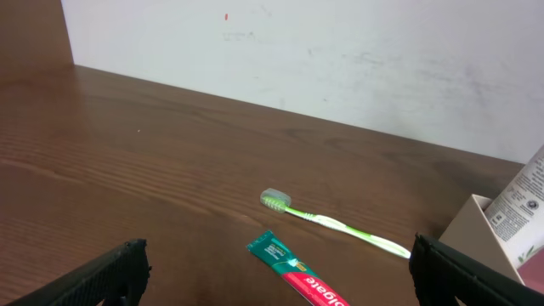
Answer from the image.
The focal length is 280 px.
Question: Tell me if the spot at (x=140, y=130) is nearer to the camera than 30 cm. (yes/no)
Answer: no

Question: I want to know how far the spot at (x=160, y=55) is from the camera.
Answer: 61 cm

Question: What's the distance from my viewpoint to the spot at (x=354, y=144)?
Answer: 55 cm

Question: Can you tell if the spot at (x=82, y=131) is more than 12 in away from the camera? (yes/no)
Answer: yes

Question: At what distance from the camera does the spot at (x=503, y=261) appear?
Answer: 22 cm

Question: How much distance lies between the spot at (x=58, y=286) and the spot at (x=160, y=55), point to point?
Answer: 63 cm

